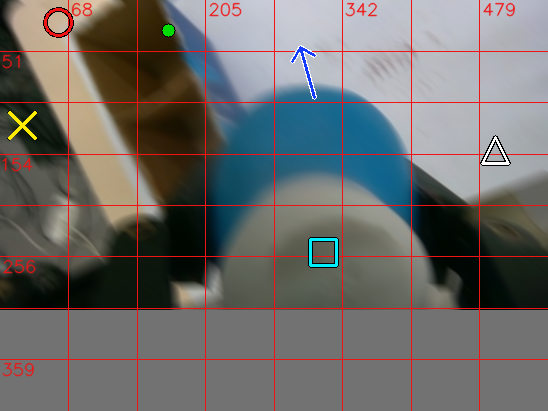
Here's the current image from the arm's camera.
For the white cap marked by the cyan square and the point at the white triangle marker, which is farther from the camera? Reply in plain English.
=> Between the white cap marked by the cyan square and the point at the white triangle marker, the object deeper in the scene is the point at the white triangle marker.
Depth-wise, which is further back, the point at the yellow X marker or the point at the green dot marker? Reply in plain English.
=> Of the point at the yellow X marker and the point at the green dot marker, the more remote from the camera is the point at the yellow X marker.
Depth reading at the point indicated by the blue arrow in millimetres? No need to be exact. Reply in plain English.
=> The point indicated by the blue arrow is at a depth of 414 mm.
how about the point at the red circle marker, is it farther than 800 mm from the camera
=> nope
